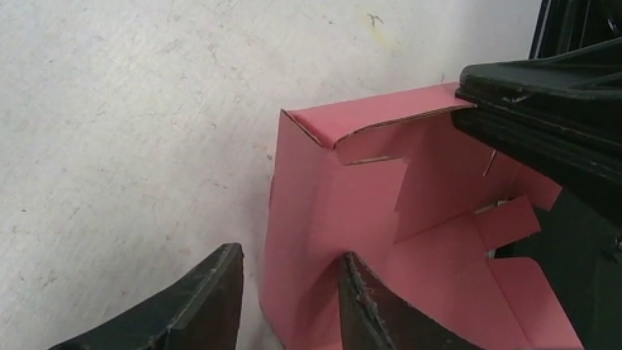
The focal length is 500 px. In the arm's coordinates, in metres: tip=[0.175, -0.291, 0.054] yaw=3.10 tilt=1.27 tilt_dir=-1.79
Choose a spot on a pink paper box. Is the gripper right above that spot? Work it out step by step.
Pink paper box: at (379, 180)
Spot straight below the gripper: (238, 279)
Offset right in the picture ≈ 0.018 m
Offset up in the picture ≈ 0.022 m
Picture right, in the arm's axes = (cos(yaw), sin(yaw)) = (cos(3.10), sin(3.10)) = (-0.999, 0.042)
Picture up, in the arm's axes = (-sin(yaw), cos(yaw)) = (-0.042, -0.999)
Move = offset right × picture right + offset up × picture up = 0.018 × (-0.999, 0.042) + 0.022 × (-0.042, -0.999) = (-0.019, -0.021) m
Goal = tip + move = (0.175, -0.291) + (-0.019, -0.021) = (0.156, -0.312) m
Distance to move = √((-0.019)² + (-0.021)²) = 0.028 m
Lined up (within 0.02 m)? 0.028 ≥ 0.02, so no
